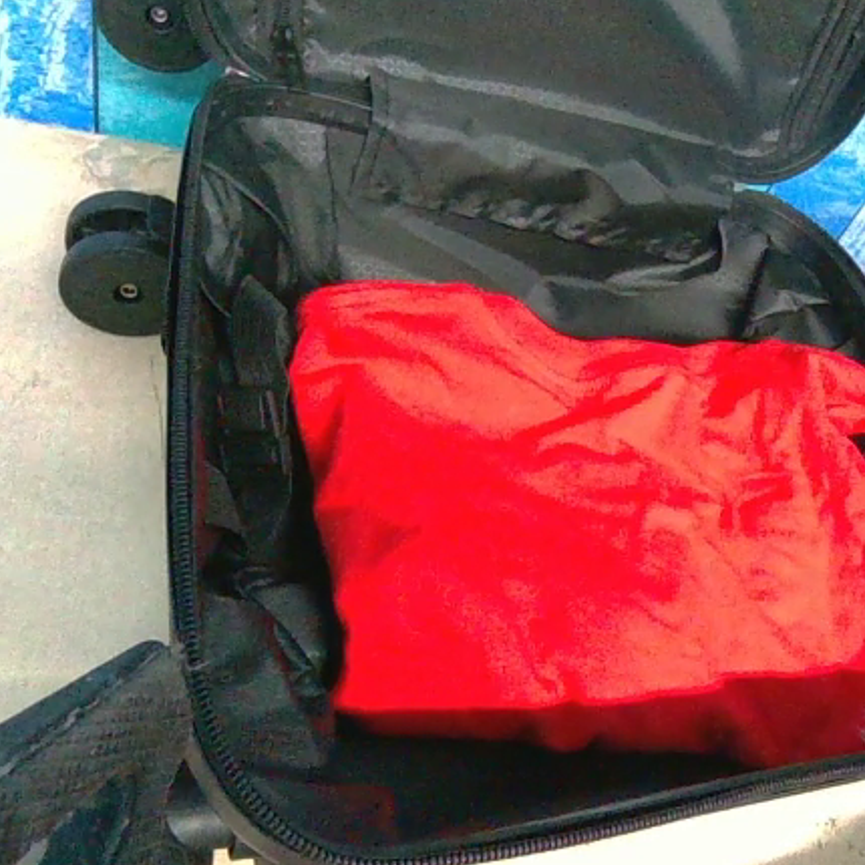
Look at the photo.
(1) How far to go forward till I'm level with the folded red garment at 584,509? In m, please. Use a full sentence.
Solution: Measured along the approach axis, the fingertips are short of the folded red garment at 584,509 by 0.212 metres.
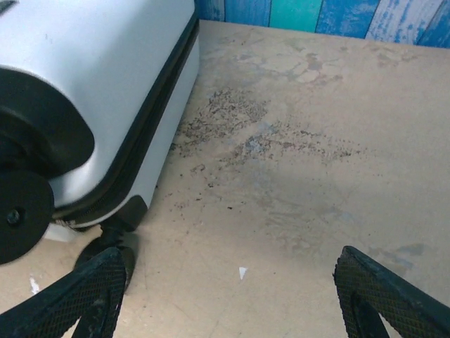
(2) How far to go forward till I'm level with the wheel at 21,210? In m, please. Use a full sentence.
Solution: Measured along the approach axis, the fingertips are short of the wheel at 21,210 by 0.059 metres.
